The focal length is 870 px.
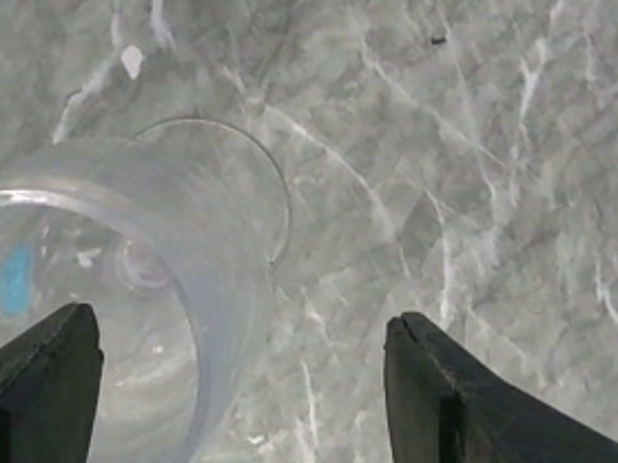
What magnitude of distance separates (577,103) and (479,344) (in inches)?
3.62

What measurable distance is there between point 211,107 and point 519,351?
14.1cm

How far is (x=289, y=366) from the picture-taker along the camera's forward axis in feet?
1.055

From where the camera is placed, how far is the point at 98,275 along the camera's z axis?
0.312 m

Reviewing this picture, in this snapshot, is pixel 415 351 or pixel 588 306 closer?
pixel 415 351

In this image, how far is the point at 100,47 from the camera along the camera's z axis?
303mm

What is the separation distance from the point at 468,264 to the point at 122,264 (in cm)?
12.4

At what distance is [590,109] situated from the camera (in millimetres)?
305

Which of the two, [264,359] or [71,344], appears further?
[264,359]

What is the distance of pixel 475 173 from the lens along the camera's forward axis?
30.9 centimetres

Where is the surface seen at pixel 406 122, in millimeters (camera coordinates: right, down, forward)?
(34, -38, 307)

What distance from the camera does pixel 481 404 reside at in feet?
0.322

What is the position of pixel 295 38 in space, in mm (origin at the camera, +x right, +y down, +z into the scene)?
(-5, -67, 302)

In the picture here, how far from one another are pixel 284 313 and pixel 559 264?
0.328 feet

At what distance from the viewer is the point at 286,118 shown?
1.006ft

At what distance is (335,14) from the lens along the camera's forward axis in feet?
0.986

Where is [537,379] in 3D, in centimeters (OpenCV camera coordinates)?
(8.3, 5.4, 32.1)

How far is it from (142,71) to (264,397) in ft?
0.415

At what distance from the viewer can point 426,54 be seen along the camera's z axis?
302 mm

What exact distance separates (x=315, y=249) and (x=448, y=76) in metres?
0.076

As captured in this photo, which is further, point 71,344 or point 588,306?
point 588,306
